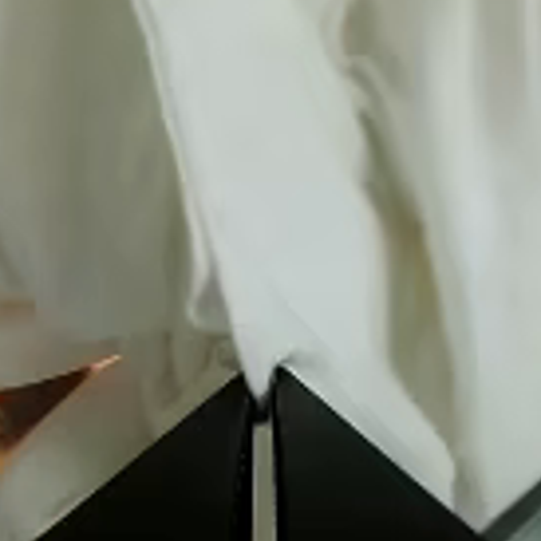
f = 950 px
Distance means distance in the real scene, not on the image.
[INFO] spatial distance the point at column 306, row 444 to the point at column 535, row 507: 14 inches
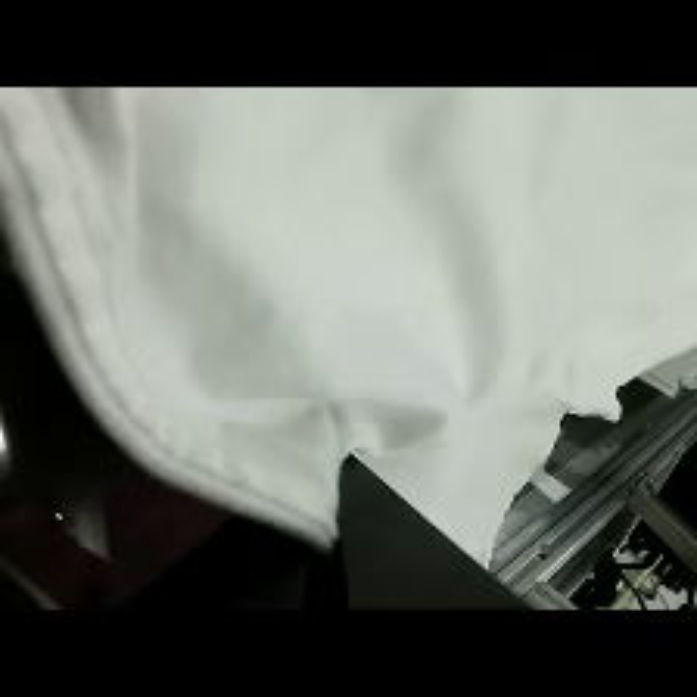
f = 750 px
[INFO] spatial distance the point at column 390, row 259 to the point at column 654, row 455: 22 inches
